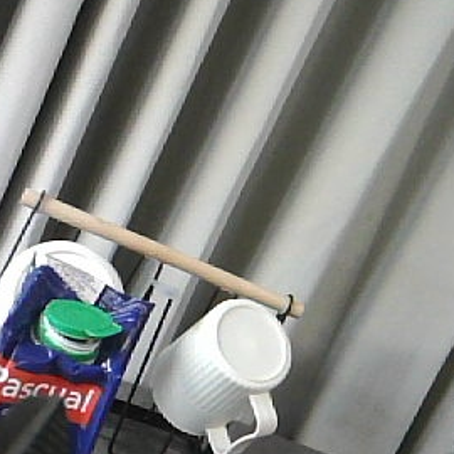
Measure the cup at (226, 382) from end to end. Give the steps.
Actual span ≈ 11.4 cm
Edge pixels: (175, 426), (284, 335)
Span in pixels = √((284 - 175)² + (426 - 335)²) = 142 px
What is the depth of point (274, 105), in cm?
80.4
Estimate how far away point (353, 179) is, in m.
0.821
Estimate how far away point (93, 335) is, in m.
0.357
